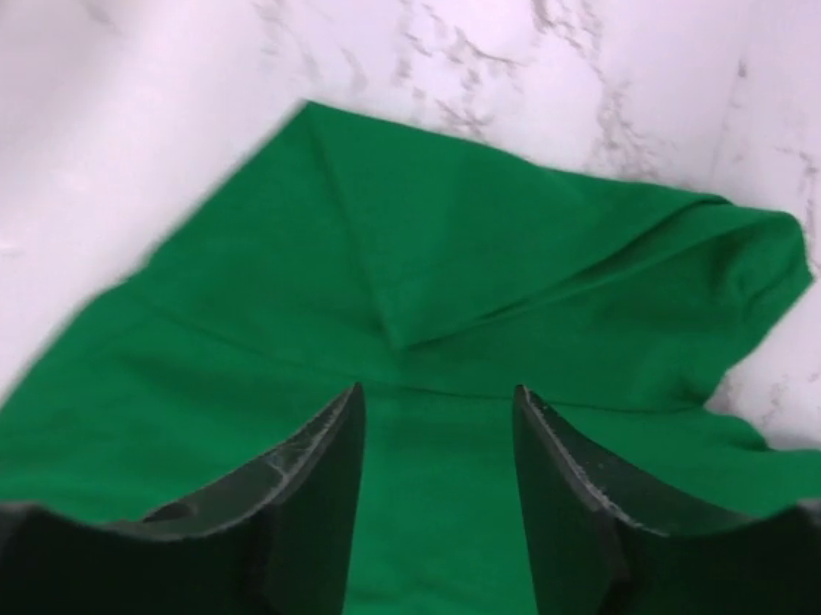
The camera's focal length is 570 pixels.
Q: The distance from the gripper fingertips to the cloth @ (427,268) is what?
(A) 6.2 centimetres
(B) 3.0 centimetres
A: A
